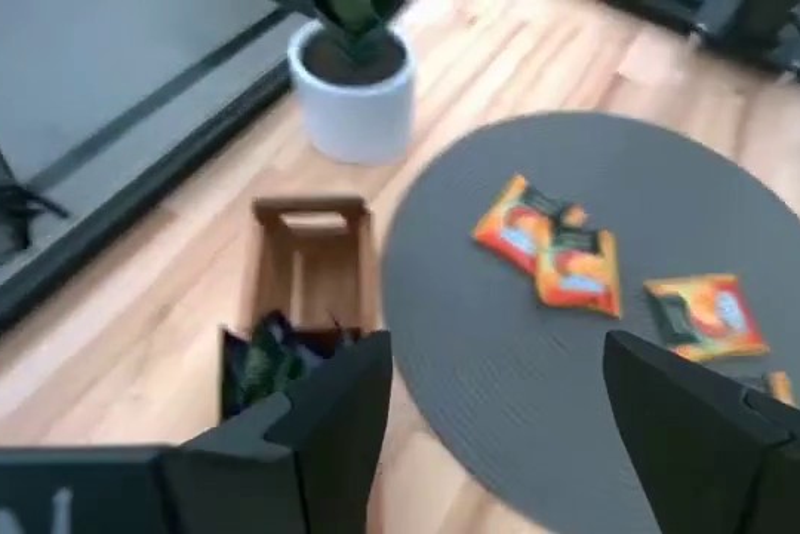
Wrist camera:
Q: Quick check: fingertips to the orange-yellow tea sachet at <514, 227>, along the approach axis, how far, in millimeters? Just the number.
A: 273
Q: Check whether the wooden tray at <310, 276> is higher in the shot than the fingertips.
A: Yes.
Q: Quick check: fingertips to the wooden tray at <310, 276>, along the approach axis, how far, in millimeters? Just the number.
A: 219
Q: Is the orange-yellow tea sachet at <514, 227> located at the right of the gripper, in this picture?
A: Yes.
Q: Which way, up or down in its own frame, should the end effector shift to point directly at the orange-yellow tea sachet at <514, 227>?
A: down
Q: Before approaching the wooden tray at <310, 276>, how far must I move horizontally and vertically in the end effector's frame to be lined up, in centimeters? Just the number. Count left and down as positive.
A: (11.4, 6.3)
